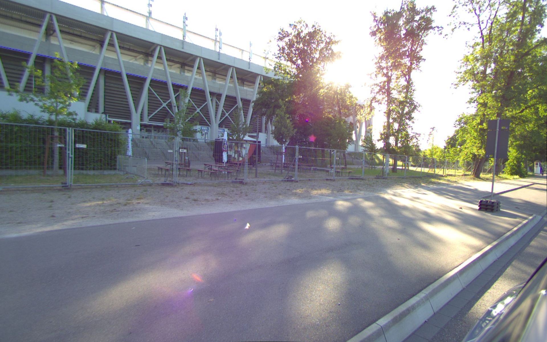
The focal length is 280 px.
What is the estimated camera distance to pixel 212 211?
6939 millimetres

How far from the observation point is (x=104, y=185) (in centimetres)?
1059

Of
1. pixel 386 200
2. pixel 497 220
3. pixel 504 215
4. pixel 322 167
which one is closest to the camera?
pixel 497 220

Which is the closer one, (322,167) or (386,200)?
(386,200)

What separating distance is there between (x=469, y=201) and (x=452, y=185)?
851cm

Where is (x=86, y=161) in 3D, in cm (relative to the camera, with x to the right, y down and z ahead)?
(-945, -29, 1458)

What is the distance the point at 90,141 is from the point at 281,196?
14.2 metres

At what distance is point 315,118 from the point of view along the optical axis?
3354cm

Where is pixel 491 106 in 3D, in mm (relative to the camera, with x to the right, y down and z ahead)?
(22228, -5890, 28391)

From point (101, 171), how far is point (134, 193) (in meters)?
7.41

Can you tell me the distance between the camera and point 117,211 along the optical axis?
21.0ft

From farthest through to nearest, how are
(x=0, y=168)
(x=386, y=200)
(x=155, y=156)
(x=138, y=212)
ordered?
(x=155, y=156)
(x=0, y=168)
(x=386, y=200)
(x=138, y=212)

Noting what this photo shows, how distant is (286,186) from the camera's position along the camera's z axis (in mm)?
13009

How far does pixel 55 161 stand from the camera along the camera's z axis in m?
12.2

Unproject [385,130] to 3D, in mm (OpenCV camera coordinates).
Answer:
(12853, -3986, 31494)

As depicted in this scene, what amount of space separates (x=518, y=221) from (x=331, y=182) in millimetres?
9177

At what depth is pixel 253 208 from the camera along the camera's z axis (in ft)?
24.8

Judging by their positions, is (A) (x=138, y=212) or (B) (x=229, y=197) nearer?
(A) (x=138, y=212)

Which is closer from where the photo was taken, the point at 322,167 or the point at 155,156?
the point at 322,167

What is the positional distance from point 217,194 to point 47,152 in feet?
25.8

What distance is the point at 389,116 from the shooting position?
1231 inches

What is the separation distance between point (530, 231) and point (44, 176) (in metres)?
16.4

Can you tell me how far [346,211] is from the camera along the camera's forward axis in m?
7.76
